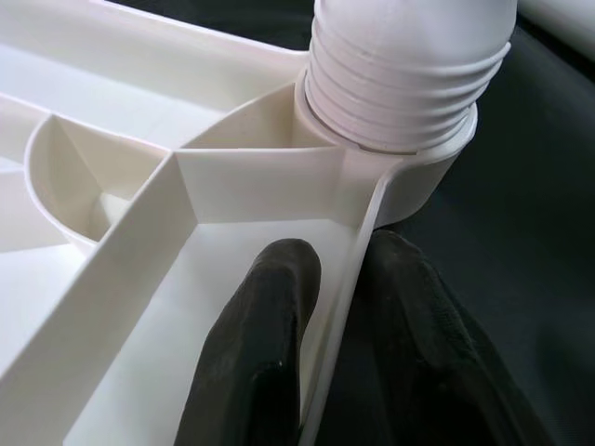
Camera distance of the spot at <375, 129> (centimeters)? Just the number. 10.2
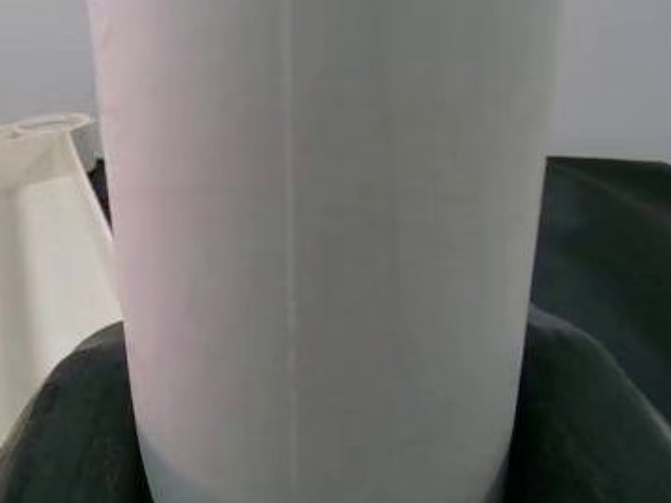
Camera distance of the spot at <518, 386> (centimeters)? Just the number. 6.9
